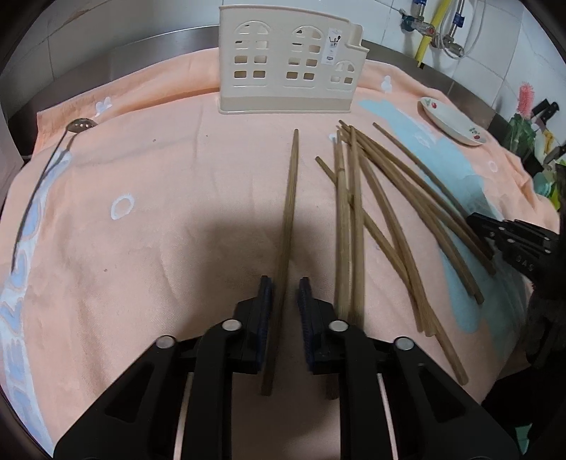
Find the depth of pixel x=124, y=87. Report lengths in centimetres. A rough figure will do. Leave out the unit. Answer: 22
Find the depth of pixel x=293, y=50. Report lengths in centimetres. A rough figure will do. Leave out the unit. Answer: 19
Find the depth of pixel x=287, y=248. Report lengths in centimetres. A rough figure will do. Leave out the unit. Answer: 14
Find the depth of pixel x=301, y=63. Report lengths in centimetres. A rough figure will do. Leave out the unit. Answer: 20
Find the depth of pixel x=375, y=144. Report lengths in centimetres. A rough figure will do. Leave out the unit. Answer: 23
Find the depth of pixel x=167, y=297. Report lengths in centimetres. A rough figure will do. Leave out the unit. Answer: 11
